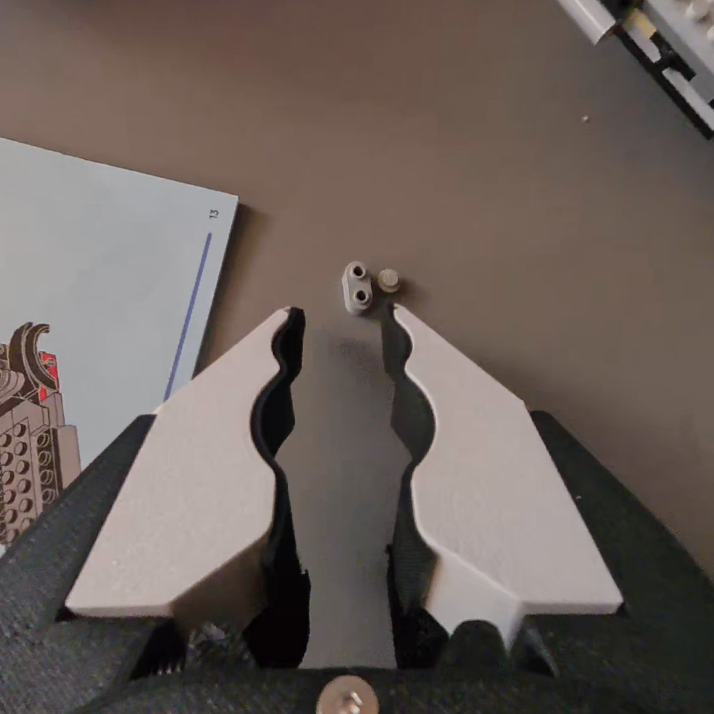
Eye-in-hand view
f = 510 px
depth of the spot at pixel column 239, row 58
18 centimeters
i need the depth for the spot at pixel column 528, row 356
17 centimeters
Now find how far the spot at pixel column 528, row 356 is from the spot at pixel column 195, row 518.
13 centimeters
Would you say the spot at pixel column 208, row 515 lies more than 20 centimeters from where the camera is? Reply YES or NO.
NO
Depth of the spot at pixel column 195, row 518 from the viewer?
7 centimeters
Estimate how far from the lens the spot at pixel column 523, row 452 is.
9 centimeters
